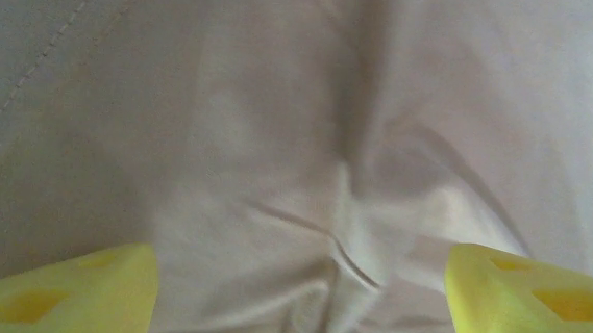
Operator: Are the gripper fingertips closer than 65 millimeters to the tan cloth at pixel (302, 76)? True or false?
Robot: True
